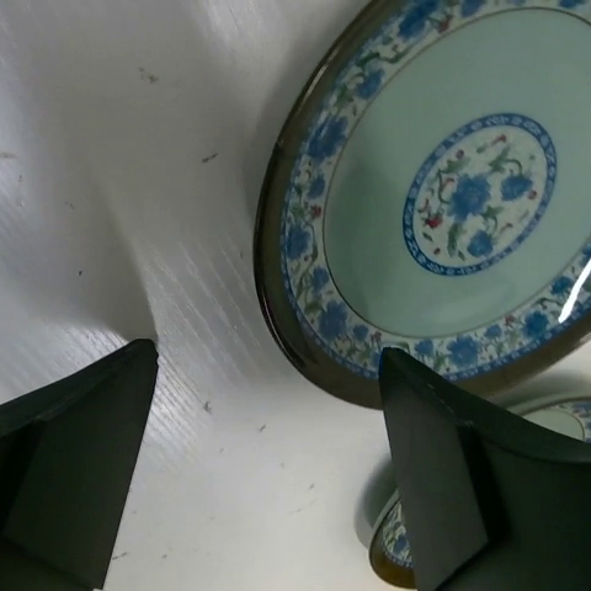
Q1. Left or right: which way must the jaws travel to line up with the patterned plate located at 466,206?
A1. right

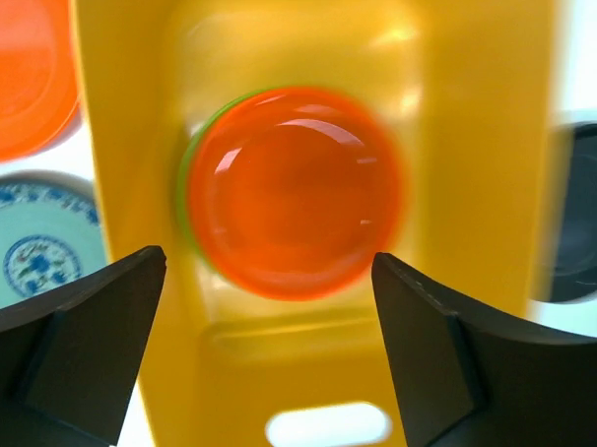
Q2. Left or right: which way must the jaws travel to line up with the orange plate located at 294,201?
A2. right

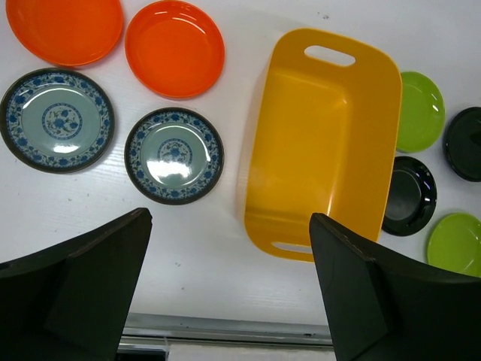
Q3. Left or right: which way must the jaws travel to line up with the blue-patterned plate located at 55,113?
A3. left

